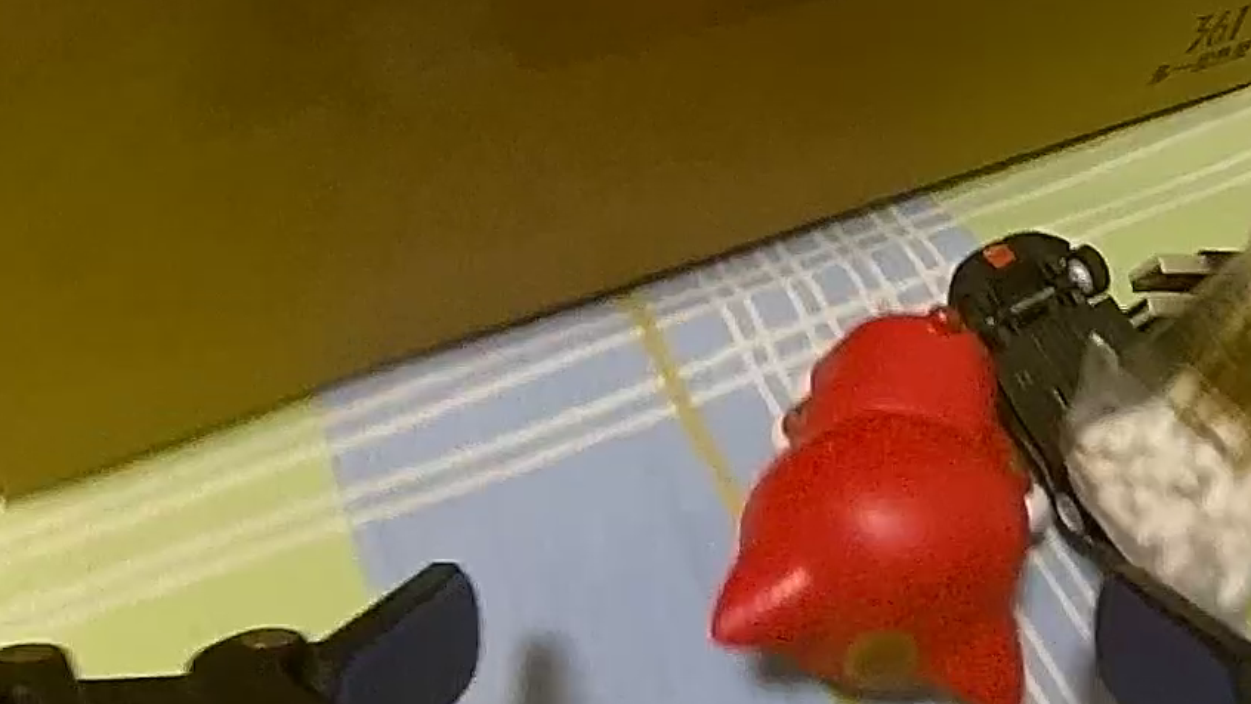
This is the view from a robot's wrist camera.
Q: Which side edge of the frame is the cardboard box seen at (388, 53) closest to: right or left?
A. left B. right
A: A.
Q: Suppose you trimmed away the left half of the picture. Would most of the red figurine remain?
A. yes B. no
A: A.
